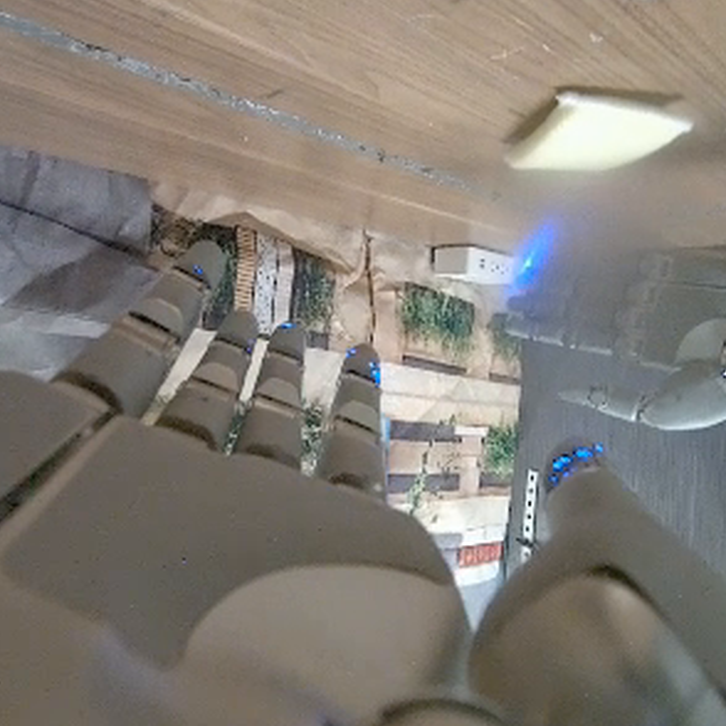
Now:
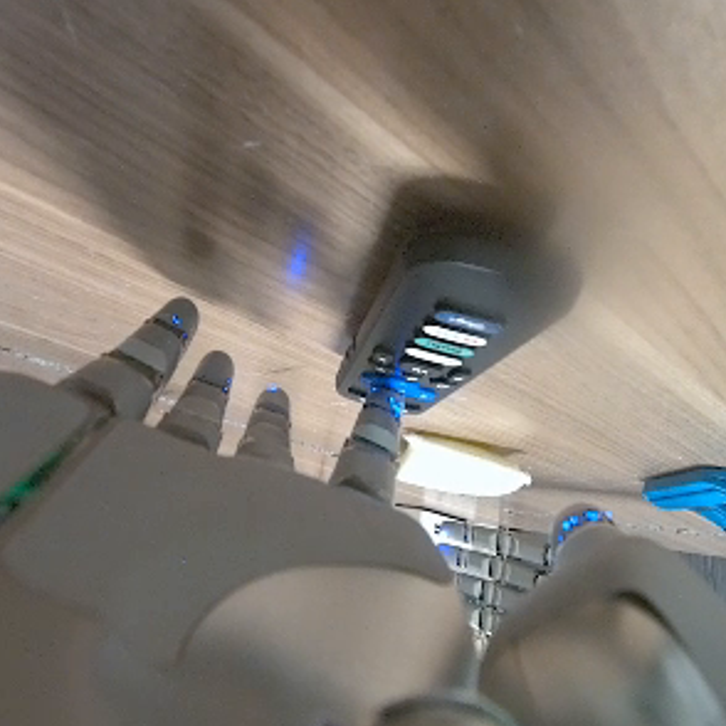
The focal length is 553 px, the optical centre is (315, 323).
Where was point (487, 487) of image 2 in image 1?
[628, 152]
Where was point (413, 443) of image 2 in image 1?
[569, 104]
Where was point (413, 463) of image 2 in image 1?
[561, 132]
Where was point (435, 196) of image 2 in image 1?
out of view
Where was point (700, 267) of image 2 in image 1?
out of view
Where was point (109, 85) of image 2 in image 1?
out of view
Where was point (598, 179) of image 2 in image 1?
out of view
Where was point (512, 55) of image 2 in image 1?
out of view
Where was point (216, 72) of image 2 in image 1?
out of view
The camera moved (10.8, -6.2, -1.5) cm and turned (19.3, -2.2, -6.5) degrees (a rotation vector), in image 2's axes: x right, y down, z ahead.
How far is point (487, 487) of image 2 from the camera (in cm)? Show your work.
In image 1: (628, 152)
Lens distortion: small, but non-square pixels can throw off triangulation
Depth ≈ 39.1 cm
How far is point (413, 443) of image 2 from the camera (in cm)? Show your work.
In image 1: (569, 104)
Lens distortion: small, but non-square pixels can throw off triangulation
Depth ≈ 36.5 cm
